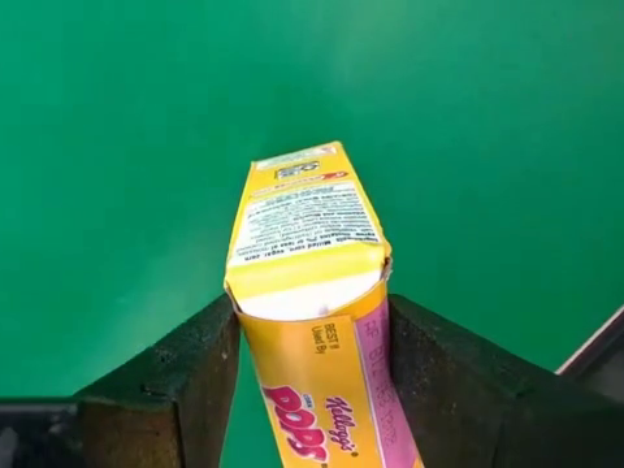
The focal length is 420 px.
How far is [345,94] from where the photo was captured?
0.758 feet

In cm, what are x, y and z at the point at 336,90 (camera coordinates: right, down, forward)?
(1.2, -7.7, 23.0)

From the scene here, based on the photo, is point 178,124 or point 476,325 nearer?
point 178,124

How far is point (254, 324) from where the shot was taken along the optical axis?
0.091m

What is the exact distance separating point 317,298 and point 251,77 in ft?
0.547

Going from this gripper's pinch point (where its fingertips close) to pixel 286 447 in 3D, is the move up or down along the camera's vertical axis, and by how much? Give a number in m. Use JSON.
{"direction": "down", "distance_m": 0.034}

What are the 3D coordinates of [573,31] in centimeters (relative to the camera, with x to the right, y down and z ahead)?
(14.1, -10.9, 24.0)

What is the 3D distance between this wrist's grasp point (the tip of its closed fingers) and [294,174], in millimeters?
58

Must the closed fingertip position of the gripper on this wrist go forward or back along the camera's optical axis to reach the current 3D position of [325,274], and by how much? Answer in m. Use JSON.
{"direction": "back", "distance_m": 0.021}

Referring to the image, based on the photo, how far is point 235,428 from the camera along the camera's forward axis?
11.43 inches

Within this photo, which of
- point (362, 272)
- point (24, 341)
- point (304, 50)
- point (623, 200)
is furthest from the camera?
point (623, 200)

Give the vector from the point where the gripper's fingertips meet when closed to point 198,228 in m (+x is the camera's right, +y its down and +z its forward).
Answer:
(-0.067, -0.024, 0.132)

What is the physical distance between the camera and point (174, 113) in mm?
220

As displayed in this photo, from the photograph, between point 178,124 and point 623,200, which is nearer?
point 178,124

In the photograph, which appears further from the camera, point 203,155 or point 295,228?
point 203,155

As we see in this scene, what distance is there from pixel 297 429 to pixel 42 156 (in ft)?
0.670

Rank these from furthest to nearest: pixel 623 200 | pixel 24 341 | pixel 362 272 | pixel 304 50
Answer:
1. pixel 623 200
2. pixel 24 341
3. pixel 304 50
4. pixel 362 272

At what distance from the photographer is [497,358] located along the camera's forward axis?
7.3cm

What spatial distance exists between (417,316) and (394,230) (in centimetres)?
17.3

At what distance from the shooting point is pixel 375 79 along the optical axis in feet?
0.758

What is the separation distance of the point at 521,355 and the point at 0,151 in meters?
0.352

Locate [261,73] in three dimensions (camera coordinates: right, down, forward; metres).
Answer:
(-0.027, -0.084, 0.220)

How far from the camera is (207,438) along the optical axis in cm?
7.3

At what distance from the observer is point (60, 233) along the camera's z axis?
23.0cm

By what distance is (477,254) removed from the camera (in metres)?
0.275

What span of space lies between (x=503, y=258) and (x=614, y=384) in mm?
128

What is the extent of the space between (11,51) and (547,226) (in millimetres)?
319
